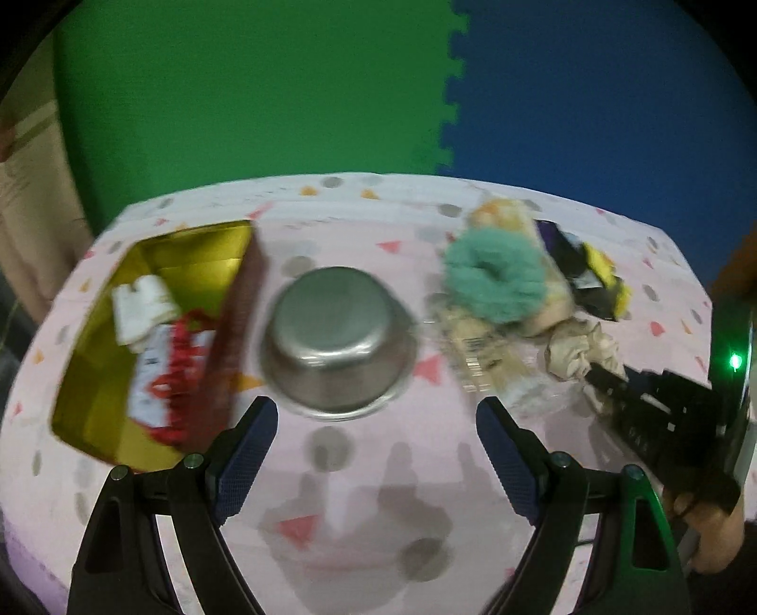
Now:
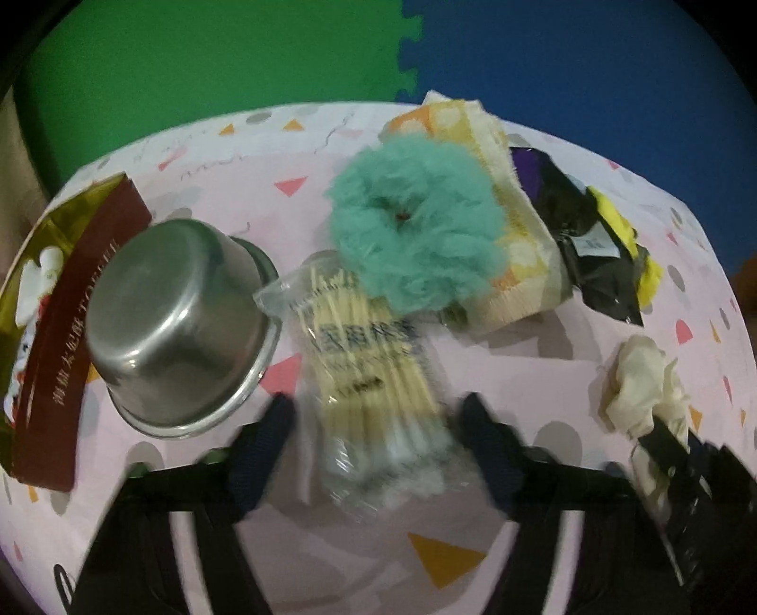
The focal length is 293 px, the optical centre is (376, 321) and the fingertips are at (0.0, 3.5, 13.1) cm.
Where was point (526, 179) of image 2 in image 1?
[547, 244]
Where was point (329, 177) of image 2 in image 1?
[418, 242]
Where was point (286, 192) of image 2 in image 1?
[389, 251]
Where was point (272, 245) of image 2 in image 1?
[396, 289]
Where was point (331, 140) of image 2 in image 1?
[405, 210]
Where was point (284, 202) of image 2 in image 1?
[391, 258]
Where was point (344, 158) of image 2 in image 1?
[422, 226]
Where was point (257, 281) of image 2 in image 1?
[401, 311]
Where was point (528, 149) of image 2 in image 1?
[544, 221]
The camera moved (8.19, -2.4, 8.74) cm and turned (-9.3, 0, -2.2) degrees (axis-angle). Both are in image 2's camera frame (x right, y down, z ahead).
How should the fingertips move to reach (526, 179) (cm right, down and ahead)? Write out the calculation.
Match in image 1: (547, 244)
Lens distortion: too large to triangulate
Depth ≈ 14.4 cm
Right of the camera ≈ 9.0 cm
Down from the camera ≈ -8.5 cm
Offset = (right, down, depth) - fingertips = (9.0, -8.5, 14.4) - (0.0, 3.5, 13.1) = (9.0, -12.0, 1.3) cm
Is that point where the fingertips would close? no
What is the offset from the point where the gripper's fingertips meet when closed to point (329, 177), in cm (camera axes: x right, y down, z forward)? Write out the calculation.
Match in image 1: (418, 242)
Lens distortion: small
Corrected for the turn = (418, 242) rotated by (9.3, 0, 2.2) degrees = (425, 190)
Disparity in x = 425 - 329 = 96 px
Pixels from centre = 425 - 376 = 49 px
Depth = (focal length × move right - pixels from centre × move ahead) / disparity = (293 × 8.19 - 49 × 8.74) / 96 = (2399.67 - 428.26) / 96 = 1971.41 / 96 = 20.5 cm
Right of the camera ≈ -3.7 cm
Down from the camera ≈ -11.1 cm
Offset = (right, down, depth) - fingertips = (-3.7, -11.1, 20.5) - (0.0, 3.5, 13.1) = (-3.7, -14.6, 7.4) cm
Is that point where the fingertips would close? no
